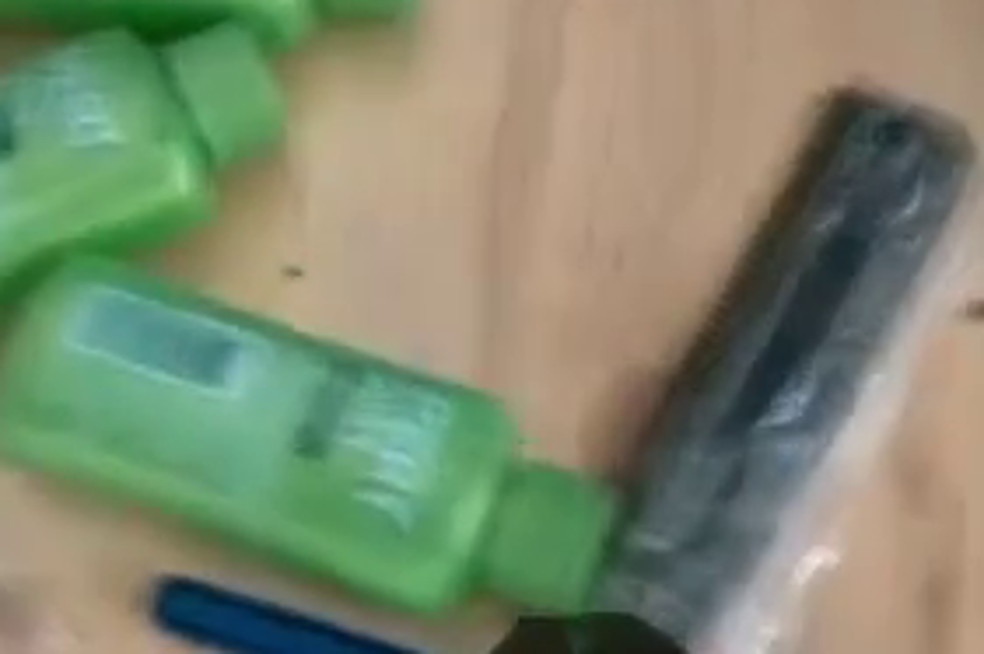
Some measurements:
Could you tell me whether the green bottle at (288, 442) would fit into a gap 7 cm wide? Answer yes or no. Yes
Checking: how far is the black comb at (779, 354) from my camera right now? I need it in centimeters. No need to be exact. Roughly 20 cm.
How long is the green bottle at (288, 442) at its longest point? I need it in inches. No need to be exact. Probably 4 in.
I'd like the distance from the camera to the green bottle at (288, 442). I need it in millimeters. Looks like 174 mm.
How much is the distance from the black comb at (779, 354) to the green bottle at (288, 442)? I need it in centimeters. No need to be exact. About 9 cm.
